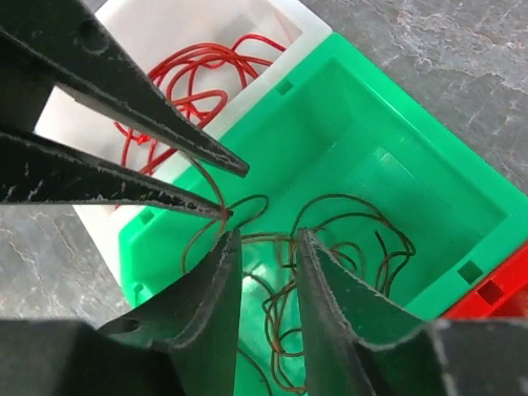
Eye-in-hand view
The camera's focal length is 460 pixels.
Input: How big is the sideways gap from the hand to the green tray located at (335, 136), and which way?
A. left: 3.8 cm
B. right: 3.8 cm
Output: B
Input: Is the green tray beyond where the jaws end up after a 22 cm advance along their pointing direction?
A. Yes
B. No
Output: B
